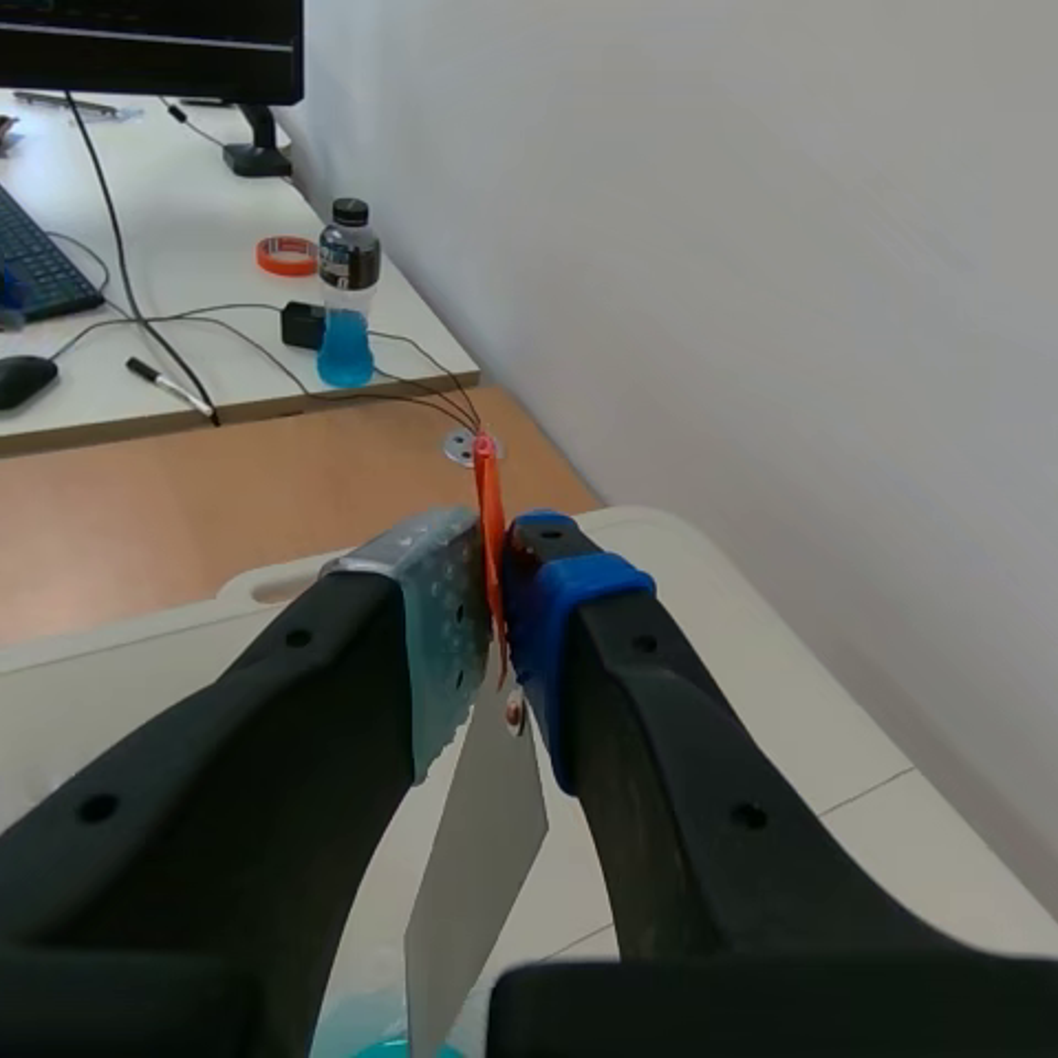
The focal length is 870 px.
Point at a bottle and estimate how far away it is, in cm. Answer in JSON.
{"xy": [351, 252], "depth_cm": 94.3}
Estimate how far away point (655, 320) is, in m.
0.868
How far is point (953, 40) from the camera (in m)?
0.561
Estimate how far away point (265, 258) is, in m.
1.227
